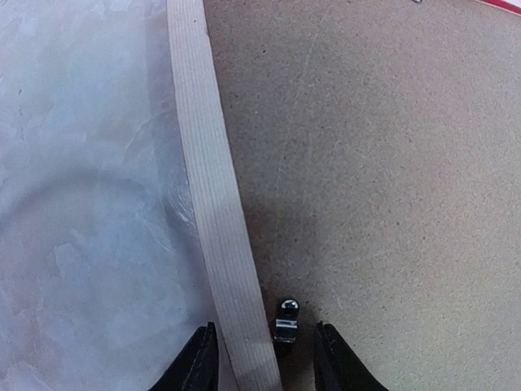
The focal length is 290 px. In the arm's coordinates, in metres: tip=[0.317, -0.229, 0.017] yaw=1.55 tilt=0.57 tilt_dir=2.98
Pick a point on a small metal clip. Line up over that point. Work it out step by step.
Small metal clip: pixel (286, 319)
Spot straight below the gripper: (264, 336)
Offset right in the picture ≈ 0.009 m
Offset up in the picture ≈ 0.004 m
Picture right, in the arm's axes = (cos(yaw), sin(yaw)) = (cos(1.55), sin(1.55)) = (0.021, 1.000)
Picture up, in the arm's axes = (-sin(yaw), cos(yaw)) = (-1.000, 0.021)
Move = offset right · picture right + offset up · picture up = 0.009 · (0.021, 1.000) + 0.004 · (-1.000, 0.021) = (-0.004, 0.009) m
New position = tip + move = (0.317, -0.229) + (-0.004, 0.009) = (0.313, -0.220) m
Distance to move = √((-0.004)² + 0.009²) = 0.010 m
Already lined up (within 0.02 m)? 0.010 < 0.02, so yes
